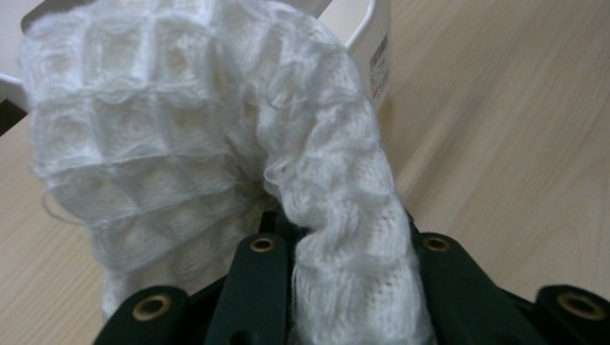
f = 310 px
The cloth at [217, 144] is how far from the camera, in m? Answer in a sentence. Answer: The range from the camera to the cloth at [217, 144] is 0.084 metres.
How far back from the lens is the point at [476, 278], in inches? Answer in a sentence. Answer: Along the camera's viewing axis, the point at [476, 278] is 2.6 inches out.
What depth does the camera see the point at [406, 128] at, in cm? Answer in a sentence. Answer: Seen from the camera, the point at [406, 128] lies at a depth of 21.9 centimetres.
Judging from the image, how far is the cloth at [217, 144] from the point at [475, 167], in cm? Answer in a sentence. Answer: Between the cloth at [217, 144] and the point at [475, 167], the distance is 16.5 centimetres.
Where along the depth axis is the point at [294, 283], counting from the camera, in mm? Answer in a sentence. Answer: The camera sees the point at [294, 283] at a depth of 68 millimetres.
